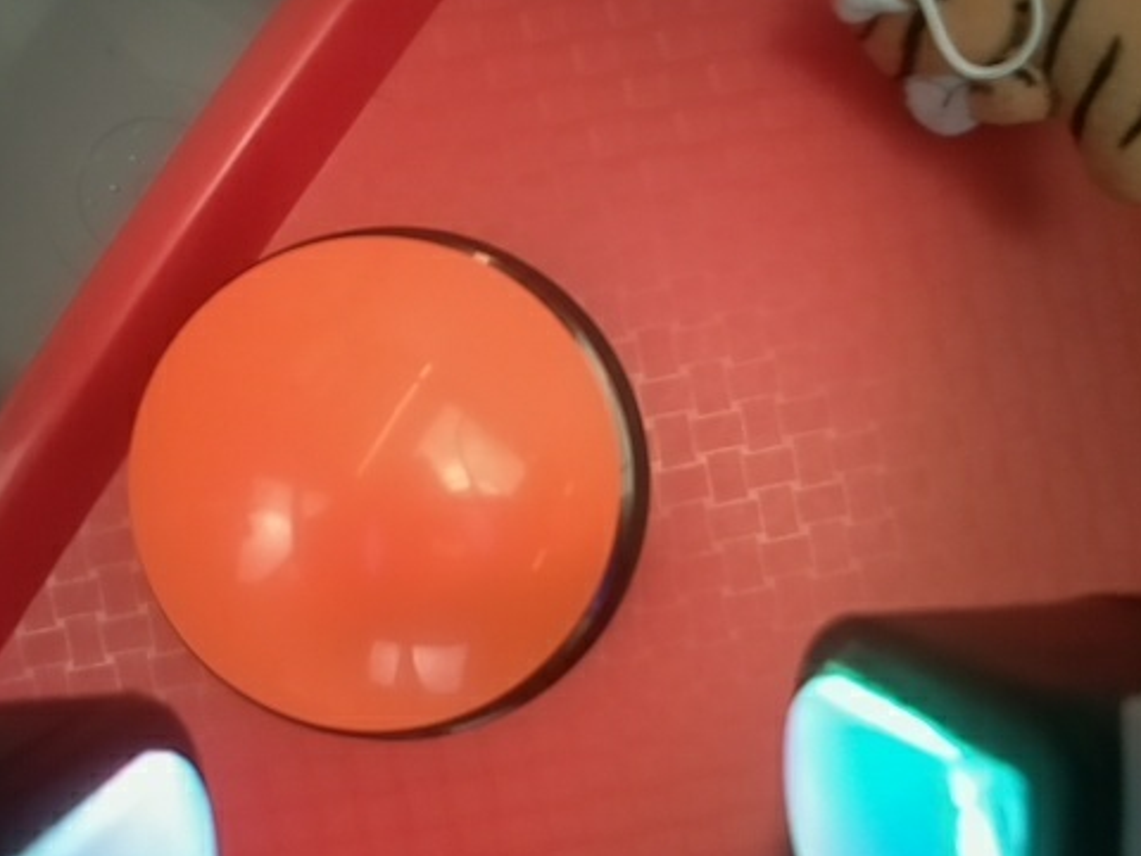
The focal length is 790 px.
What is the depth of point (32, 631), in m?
0.138
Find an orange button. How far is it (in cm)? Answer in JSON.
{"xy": [383, 476], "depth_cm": 10.6}
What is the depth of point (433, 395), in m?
0.106
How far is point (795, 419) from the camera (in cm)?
14.0
